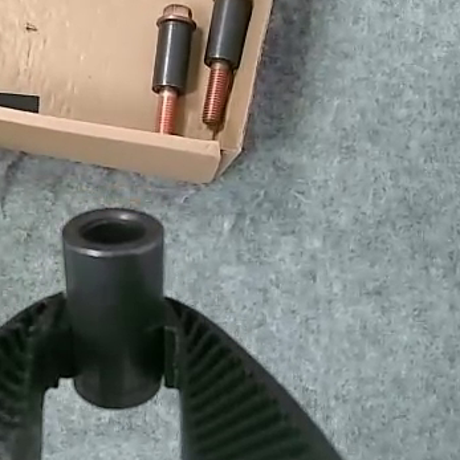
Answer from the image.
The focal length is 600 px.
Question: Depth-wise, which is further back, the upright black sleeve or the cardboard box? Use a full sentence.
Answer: Measured from the camera, the farther of the upright black sleeve and the cardboard box is the cardboard box.

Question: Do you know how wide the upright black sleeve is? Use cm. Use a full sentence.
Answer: A gripper closing on the upright black sleeve needs an opening of about 2.1 centimetres.

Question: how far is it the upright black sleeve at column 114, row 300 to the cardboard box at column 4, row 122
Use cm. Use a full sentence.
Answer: Going straight from the upright black sleeve to the cardboard box covers 16.3 centimetres.

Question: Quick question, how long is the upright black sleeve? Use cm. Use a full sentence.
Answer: The real-world length of the upright black sleeve comes to approximately 4.4 centimetres.

